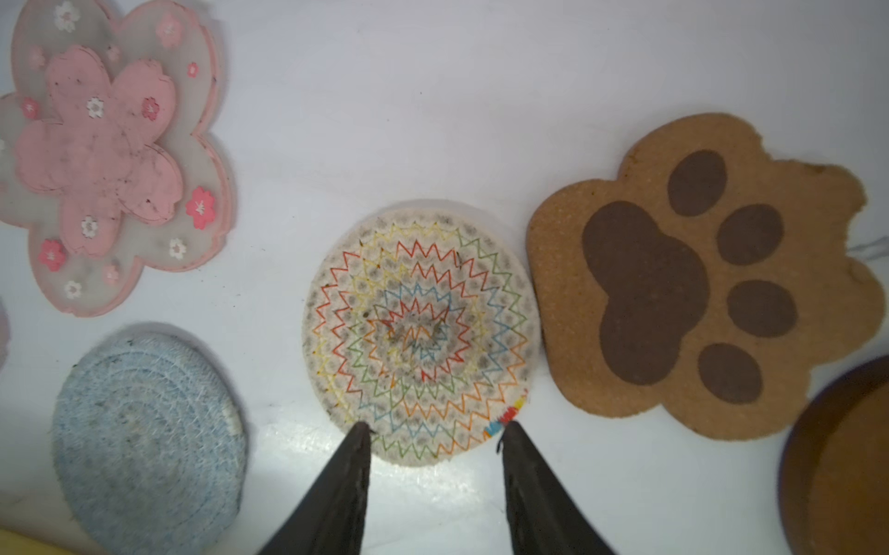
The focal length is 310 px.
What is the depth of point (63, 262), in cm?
16.1
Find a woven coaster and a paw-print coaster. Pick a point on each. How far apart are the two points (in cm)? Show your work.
Woven coaster: at (418, 331), depth ≈ 13.0 cm
Paw-print coaster: at (697, 268), depth ≈ 12.1 cm
Gap in the image plane ≈ 11.2 cm
Depth gap = 13.0 - 12.1 = 0.9 cm
Straight-line distance = √(gap in the image plane² + depth gap²) = √(11.2² + 0.9²) = 11.2 cm
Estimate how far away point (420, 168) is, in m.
0.137
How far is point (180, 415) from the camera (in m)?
0.149
